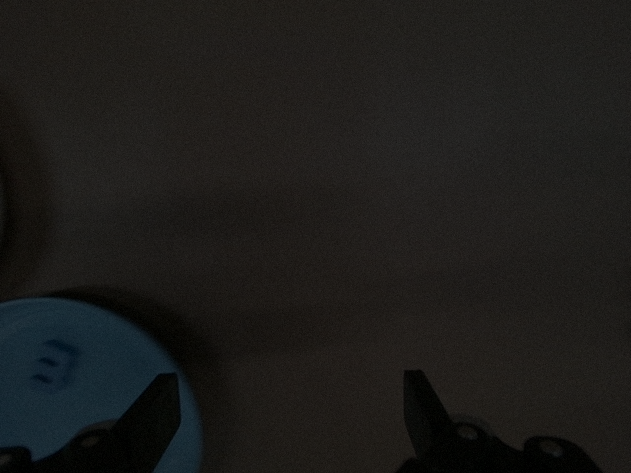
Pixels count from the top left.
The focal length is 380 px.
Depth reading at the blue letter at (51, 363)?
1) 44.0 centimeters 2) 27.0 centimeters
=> 2) 27.0 centimeters
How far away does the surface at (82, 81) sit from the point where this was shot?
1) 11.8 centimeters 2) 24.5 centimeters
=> 2) 24.5 centimeters
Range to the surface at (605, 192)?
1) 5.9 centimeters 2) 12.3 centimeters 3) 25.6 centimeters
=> 3) 25.6 centimeters
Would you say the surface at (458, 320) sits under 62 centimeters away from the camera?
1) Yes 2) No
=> 1) Yes
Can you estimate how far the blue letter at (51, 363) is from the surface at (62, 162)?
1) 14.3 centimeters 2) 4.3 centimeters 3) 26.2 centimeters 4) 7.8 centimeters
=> 1) 14.3 centimeters
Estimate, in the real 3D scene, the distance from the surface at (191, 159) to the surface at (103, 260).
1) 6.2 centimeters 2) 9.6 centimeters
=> 2) 9.6 centimeters
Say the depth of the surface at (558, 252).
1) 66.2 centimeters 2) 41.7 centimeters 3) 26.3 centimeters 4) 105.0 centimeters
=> 3) 26.3 centimeters
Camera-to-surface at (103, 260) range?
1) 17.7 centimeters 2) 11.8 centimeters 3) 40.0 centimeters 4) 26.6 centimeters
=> 4) 26.6 centimeters
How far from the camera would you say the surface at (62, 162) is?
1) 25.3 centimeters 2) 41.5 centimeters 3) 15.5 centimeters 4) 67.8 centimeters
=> 1) 25.3 centimeters
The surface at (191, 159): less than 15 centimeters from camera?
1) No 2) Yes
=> 1) No
